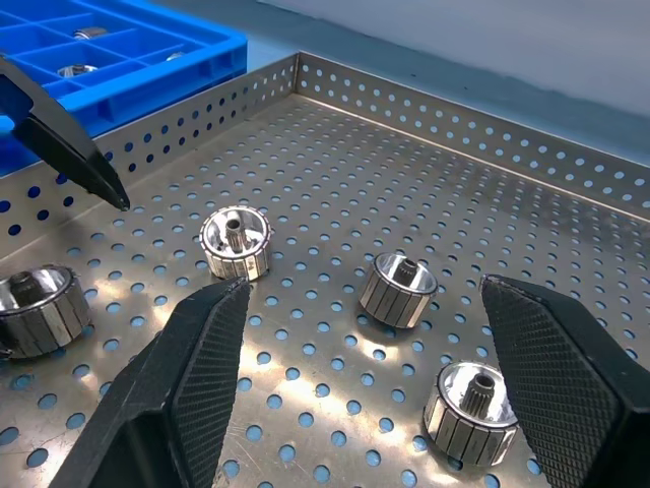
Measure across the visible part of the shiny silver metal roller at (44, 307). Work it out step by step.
True size ≈ 3.9 cm
Edge pixels: (44, 265), (44, 353)
Size in pixels = 353 - 265 = 88 px
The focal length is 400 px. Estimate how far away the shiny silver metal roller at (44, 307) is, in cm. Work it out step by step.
Depth = focal length * true size / size in pixels = 400 * 3.9 / 88 = 17.7 cm
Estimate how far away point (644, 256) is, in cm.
30.8
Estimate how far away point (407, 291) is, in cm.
20.2
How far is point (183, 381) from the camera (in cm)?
6.2
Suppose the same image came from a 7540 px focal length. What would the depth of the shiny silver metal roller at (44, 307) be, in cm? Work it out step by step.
Depth = focal length * true size / size in pixels = 7540 * 3.9 / 88 = 334.2 cm
